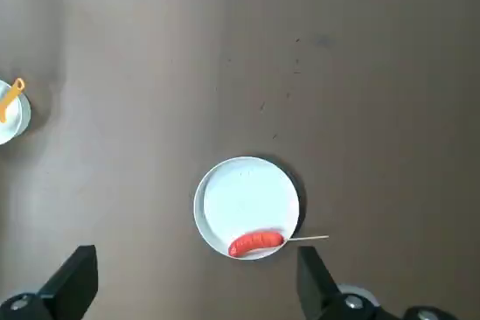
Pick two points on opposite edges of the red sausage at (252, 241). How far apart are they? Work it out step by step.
Real size ≈ 9.4 cm
Edges: (228, 249), (280, 234)
Apparent size = sqrt((280 - 228)^2 + (249 - 234)^2) = 54 px
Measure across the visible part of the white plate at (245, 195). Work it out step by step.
Real size ≈ 18.6 cm
Edges: (194, 218), (295, 188)
Apparent size = sqrt((295 - 194)^2 + (218 - 188)^2) = 105 px
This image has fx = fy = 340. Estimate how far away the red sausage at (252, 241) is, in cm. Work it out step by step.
Depth = focal length * real size / apparent size = 340 * 9.4 / 54 = 59.2 cm
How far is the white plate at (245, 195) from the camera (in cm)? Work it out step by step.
Depth = focal length * real size / apparent size = 340 * 18.6 / 105 = 60.2 cm
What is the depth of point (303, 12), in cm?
58.5
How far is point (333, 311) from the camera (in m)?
0.092
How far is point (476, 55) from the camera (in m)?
0.567
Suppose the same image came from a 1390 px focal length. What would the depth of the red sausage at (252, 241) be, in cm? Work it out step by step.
Depth = focal length * real size / apparent size = 1390 * 9.4 / 54 = 242.0 cm
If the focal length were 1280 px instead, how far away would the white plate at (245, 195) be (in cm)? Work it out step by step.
Depth = focal length * real size / apparent size = 1280 * 18.6 / 105 = 226.7 cm
